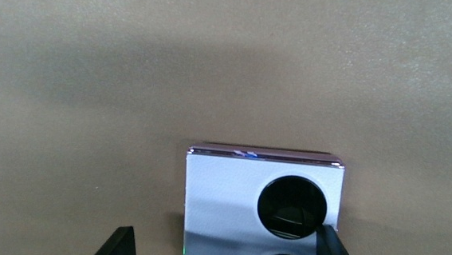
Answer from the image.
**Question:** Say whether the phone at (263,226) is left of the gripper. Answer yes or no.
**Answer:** no

